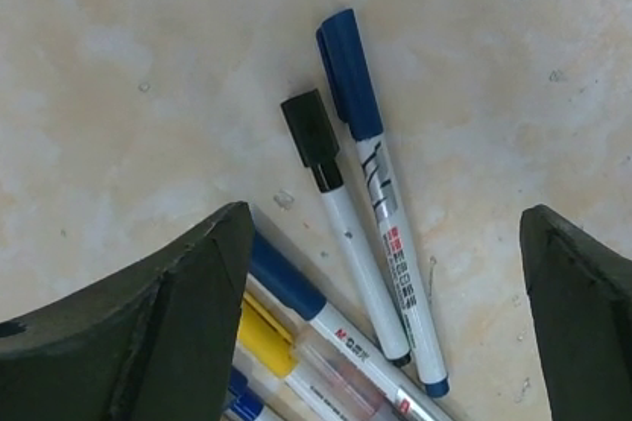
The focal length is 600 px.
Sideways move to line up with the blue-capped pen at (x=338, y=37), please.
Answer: Left: 1.6 cm
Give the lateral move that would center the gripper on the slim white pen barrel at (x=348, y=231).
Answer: Left: 1.4 cm
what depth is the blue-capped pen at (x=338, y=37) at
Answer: 18.9 cm
